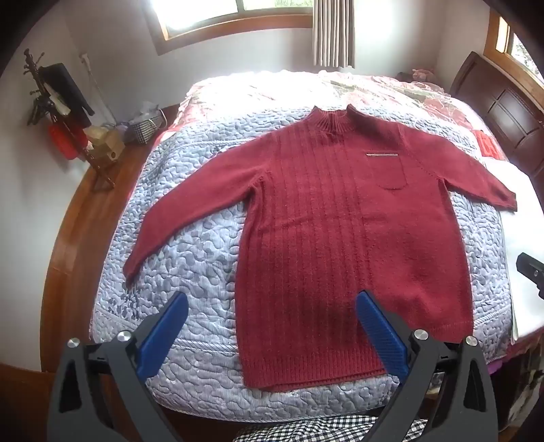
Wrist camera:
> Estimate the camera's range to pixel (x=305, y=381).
26.3 cm
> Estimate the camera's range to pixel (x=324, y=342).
28.6 cm
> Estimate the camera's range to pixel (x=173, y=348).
28.8 cm
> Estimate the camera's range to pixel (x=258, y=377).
26.8 cm
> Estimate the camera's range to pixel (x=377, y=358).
26.4 cm
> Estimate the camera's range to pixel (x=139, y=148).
176.3 cm
